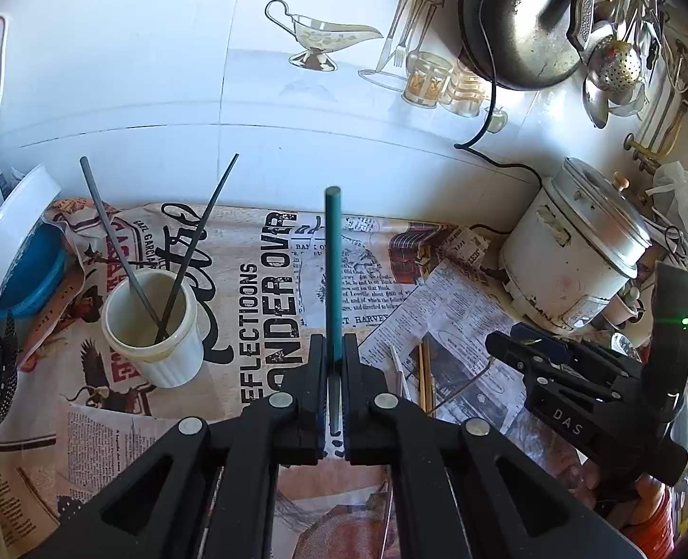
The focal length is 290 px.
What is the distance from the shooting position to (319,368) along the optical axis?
9.7cm

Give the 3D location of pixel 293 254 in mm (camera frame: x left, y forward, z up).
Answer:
(73, 424, 36)

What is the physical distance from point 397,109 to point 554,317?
42.3cm

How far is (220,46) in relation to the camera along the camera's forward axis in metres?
0.218

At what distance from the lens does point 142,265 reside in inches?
13.20

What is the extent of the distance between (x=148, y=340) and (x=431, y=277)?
1.369ft

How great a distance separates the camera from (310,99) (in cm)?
29.8

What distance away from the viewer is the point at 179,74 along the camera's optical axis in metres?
0.228

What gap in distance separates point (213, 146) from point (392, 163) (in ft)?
0.806

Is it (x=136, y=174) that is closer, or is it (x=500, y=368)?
(x=136, y=174)

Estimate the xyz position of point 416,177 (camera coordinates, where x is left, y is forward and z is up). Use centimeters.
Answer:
(-11.2, 42.2, 15.5)

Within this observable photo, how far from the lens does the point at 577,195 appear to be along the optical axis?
333 millimetres

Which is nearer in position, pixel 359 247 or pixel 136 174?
pixel 136 174

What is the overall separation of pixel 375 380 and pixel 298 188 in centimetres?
34.8

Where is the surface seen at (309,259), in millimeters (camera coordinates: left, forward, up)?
(51, 426, 29)

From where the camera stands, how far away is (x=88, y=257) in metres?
0.304

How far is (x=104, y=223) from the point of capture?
188 millimetres

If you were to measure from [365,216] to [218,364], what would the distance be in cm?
31.0

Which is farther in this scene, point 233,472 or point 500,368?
point 500,368

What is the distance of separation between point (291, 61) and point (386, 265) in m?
0.325

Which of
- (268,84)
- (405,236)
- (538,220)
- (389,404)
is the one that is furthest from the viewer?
(405,236)

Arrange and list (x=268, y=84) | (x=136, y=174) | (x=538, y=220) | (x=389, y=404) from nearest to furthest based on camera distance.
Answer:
(x=389, y=404)
(x=268, y=84)
(x=136, y=174)
(x=538, y=220)

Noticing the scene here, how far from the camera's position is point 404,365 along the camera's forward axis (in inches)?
13.83
